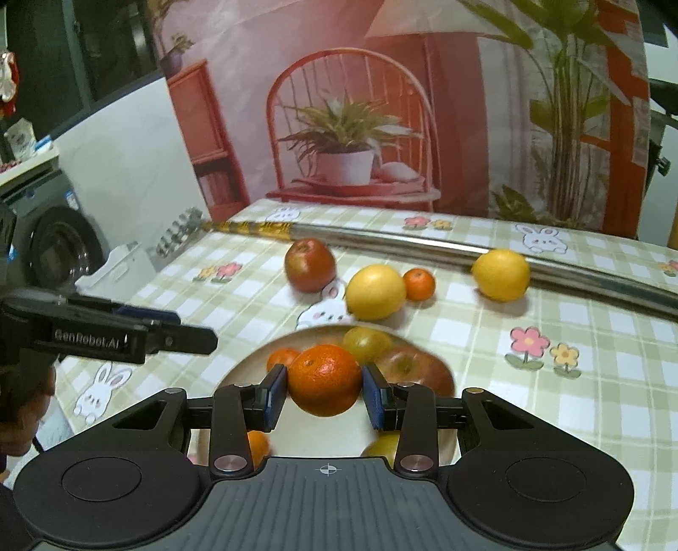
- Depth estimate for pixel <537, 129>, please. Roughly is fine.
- 46 cm
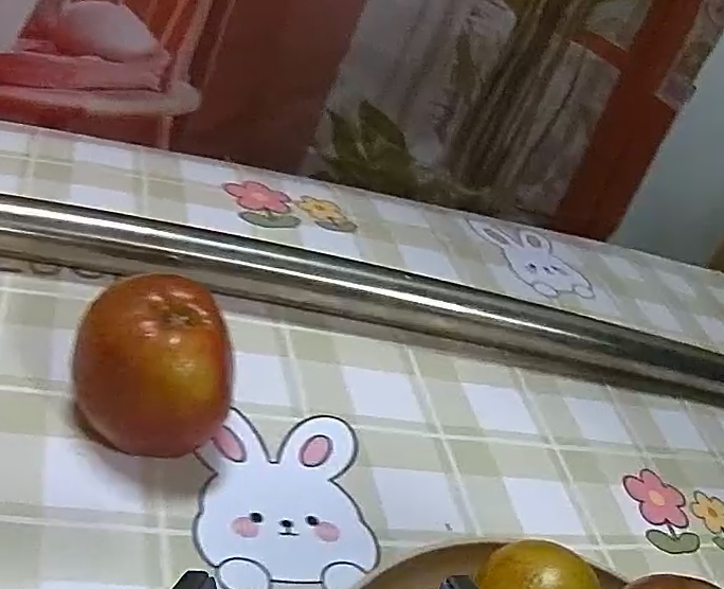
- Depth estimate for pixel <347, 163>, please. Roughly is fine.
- 75 cm
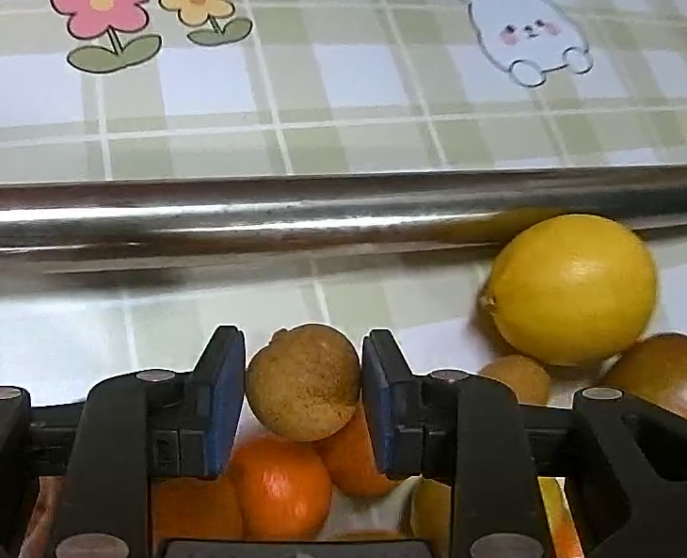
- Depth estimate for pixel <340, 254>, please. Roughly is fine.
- 23 cm
